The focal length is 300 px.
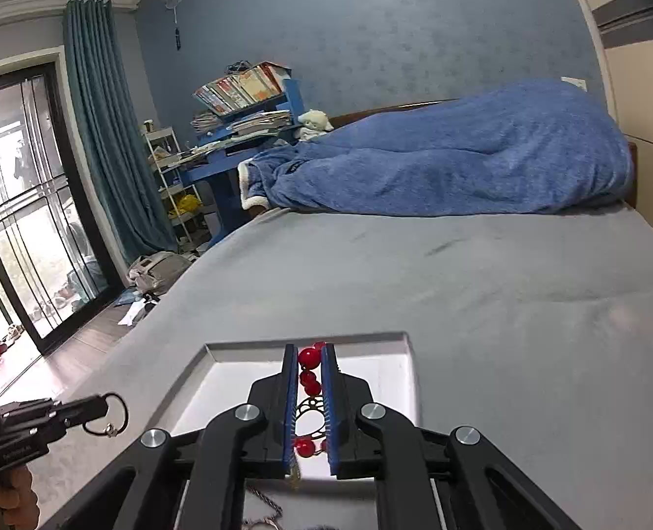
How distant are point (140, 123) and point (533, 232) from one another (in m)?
2.570

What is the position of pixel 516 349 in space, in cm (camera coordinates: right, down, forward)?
(24.2, 10.2, 31.5)

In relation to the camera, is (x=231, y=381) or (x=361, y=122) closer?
(x=231, y=381)

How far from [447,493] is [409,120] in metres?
1.205

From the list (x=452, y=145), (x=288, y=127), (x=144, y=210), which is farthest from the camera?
(x=144, y=210)

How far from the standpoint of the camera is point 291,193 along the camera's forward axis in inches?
42.16

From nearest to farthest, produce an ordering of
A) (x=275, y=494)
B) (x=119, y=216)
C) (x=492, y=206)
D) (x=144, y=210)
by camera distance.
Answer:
(x=275, y=494), (x=492, y=206), (x=119, y=216), (x=144, y=210)

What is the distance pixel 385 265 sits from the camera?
0.604 m

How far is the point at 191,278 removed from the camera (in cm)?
73.0

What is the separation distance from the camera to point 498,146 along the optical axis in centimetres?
79.8

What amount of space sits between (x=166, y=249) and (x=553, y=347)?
7.449ft

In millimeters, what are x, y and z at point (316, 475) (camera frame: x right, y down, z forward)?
(-6, 186, 220)

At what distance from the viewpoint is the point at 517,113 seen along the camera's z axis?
0.762m

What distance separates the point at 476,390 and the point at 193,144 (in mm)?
2449

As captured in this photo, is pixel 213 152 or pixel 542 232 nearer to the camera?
pixel 542 232

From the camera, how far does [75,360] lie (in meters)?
1.191

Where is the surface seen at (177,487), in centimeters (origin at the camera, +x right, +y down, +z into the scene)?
(-3.8, 5.7, 5.5)

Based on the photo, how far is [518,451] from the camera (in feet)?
0.645

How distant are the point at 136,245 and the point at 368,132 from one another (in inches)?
66.63

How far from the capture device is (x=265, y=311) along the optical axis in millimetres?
542

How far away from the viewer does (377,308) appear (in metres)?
0.473

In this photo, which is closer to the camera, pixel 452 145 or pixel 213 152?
pixel 452 145

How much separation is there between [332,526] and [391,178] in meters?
0.921
